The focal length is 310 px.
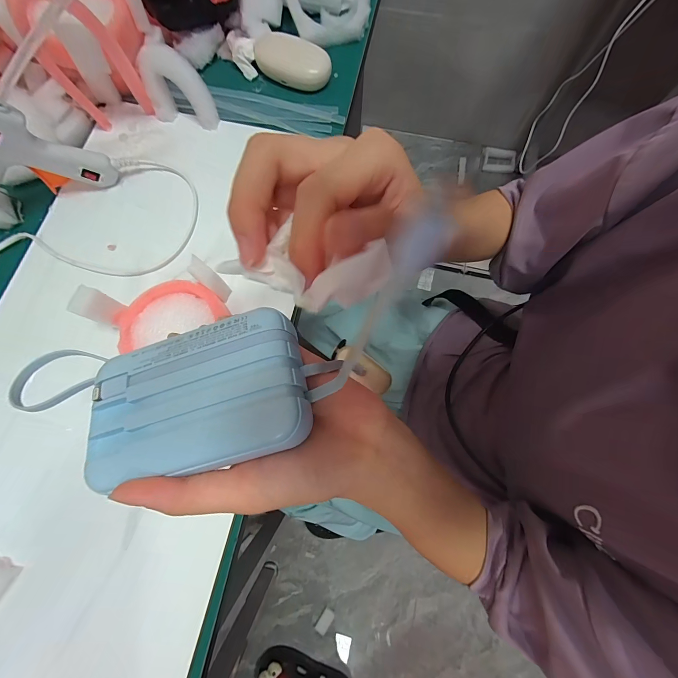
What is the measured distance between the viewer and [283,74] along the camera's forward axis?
379mm

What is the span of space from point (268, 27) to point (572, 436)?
0.575 meters

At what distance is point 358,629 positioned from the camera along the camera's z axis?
885 mm

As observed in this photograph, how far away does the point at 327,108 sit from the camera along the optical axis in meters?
0.376

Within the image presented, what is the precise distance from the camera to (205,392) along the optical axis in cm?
12.8

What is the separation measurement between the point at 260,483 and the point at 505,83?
130.0 centimetres

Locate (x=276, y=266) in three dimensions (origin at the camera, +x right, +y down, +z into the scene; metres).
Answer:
(-0.024, -0.028, 0.118)

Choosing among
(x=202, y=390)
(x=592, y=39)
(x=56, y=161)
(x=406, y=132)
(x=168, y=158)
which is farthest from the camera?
(x=406, y=132)

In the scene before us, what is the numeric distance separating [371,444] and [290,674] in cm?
106.2

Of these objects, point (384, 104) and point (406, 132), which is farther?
point (406, 132)

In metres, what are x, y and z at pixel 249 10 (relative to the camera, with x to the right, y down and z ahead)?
(-0.115, -0.421, 0.391)

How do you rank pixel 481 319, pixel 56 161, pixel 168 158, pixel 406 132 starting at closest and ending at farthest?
pixel 56 161
pixel 168 158
pixel 481 319
pixel 406 132

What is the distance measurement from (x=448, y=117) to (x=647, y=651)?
1304 mm

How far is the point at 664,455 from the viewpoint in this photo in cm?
16.9

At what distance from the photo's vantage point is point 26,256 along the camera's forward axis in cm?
32.2

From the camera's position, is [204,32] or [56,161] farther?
[204,32]

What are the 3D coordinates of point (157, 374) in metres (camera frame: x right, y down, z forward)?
(-0.082, 0.016, 0.137)

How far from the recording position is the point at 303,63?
374 mm

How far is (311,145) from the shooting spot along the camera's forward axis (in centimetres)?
11.9

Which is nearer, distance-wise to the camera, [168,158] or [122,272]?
[122,272]

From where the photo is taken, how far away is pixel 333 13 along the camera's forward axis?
409 mm

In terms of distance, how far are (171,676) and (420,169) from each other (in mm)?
1477

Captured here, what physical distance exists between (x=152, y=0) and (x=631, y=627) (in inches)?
28.45
